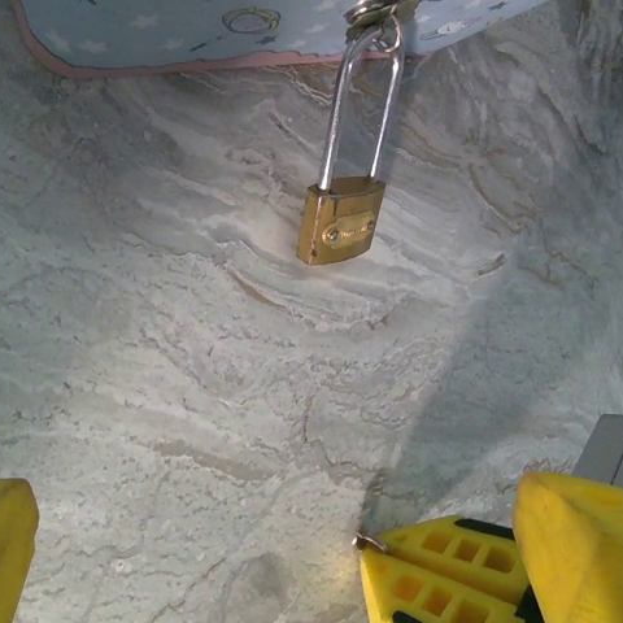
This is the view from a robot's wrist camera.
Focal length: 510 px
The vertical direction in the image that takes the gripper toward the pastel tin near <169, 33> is up.
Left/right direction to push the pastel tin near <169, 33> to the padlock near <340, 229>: right.
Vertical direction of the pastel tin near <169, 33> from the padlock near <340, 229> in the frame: up
